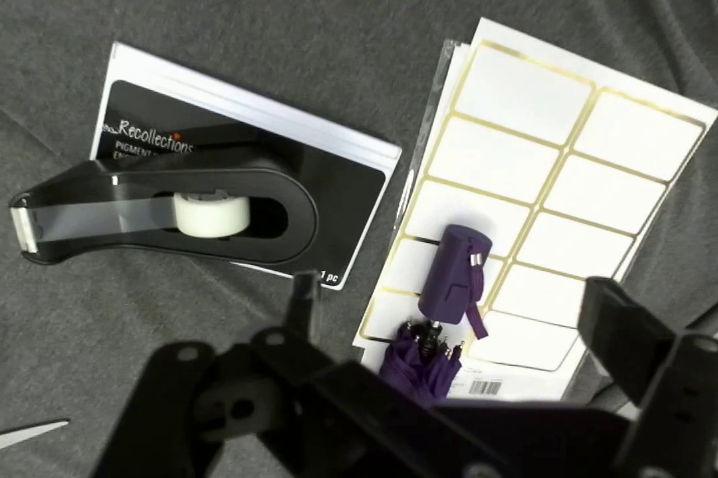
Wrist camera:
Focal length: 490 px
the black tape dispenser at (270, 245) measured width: 61 mm
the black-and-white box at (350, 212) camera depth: 373 mm
